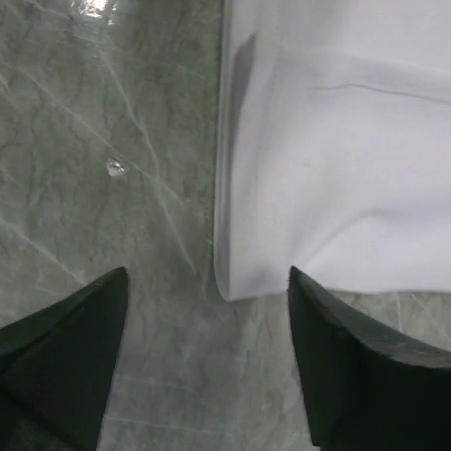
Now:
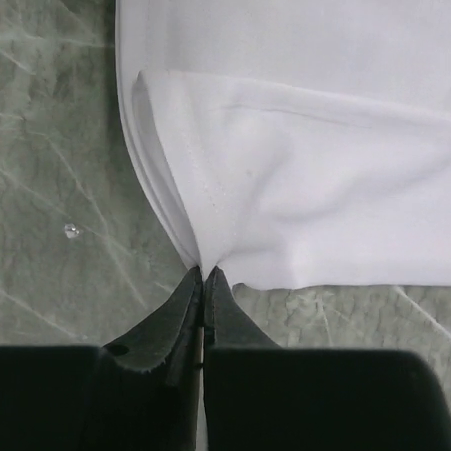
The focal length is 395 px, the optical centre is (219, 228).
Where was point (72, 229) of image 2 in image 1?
[116, 165]
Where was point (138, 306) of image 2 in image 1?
[185, 268]
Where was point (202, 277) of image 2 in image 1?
on the gripper
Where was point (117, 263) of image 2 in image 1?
[166, 213]
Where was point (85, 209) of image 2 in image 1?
[134, 141]
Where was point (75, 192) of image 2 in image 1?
[124, 119]
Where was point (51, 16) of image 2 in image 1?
out of view
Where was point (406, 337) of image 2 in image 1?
out of view
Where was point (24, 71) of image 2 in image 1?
out of view
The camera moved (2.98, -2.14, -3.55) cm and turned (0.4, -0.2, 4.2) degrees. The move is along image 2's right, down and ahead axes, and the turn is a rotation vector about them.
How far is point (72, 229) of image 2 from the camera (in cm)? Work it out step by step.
Same point in image 1: (116, 165)
Lens distortion: small
Corrected for the turn = (116, 165) rotated by (-0.4, 0.2, -4.2) degrees = (113, 176)
Disparity in y = 176 - 229 = -53 px
Pixels from centre = 176 - 228 = -52 px
Depth = (focal length * move down - pixels from centre * move ahead) / disparity = (395 * (-2.14) - (-52) * (-3.55)) / (-53) = (-845.3 - 184.6) / (-53) = -1029.9 / (-53) = 19.4 cm
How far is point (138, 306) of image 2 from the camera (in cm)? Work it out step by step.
Same point in image 1: (185, 268)
Lens distortion: small
Corrected for the turn = (185, 268) rotated by (-0.4, 0.2, -4.2) degrees = (189, 273)
Disparity in x = 189 - 138 = 51 px
Pixels from centre = 189 - 219 = -30 px
Depth = (focal length * move right - pixels from centre * move ahead) / disparity = (395 * 2.98 - (-30) * (-3.55)) / 51 = (1177.1 - 106.5) / 51 = 1070.6 / 51 = 21.0 cm
